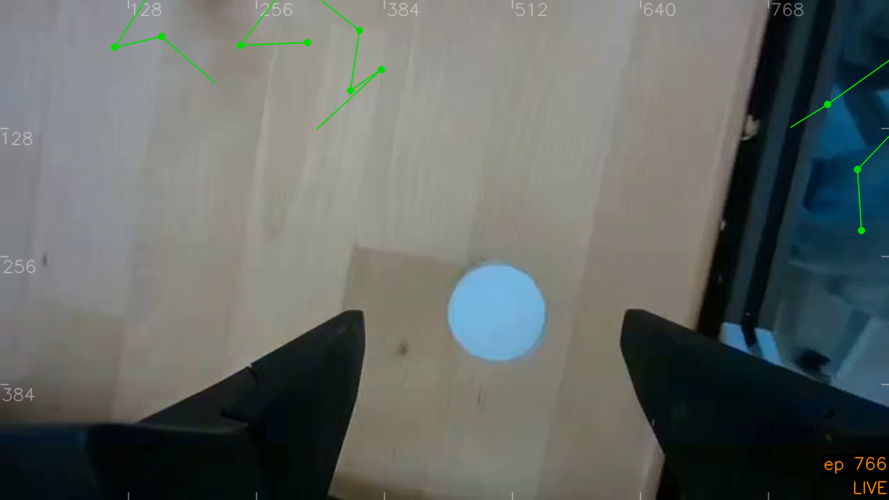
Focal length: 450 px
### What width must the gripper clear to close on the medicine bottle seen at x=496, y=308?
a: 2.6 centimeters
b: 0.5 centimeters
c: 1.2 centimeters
a

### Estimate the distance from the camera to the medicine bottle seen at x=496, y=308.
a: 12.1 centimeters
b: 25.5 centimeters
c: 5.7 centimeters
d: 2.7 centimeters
a

